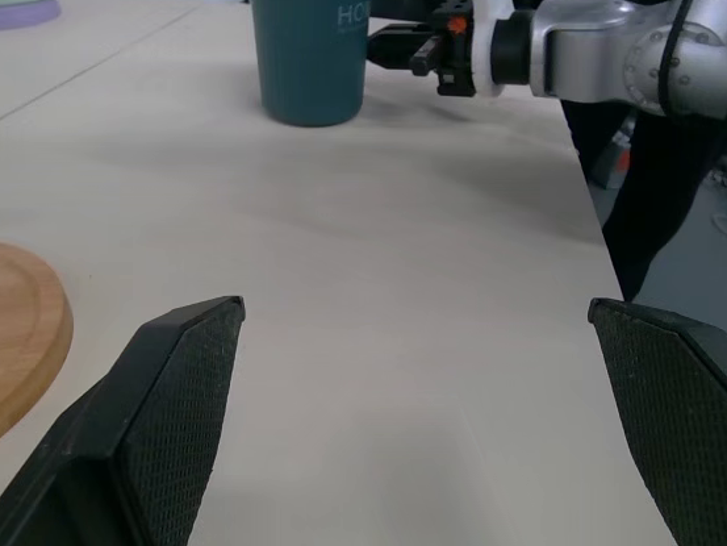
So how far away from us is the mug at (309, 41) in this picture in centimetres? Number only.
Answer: 35
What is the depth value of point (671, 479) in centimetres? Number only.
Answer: 7
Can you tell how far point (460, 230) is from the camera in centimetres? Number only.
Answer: 30
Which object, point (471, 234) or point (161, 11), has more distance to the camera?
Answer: point (161, 11)
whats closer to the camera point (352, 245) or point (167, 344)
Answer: point (167, 344)
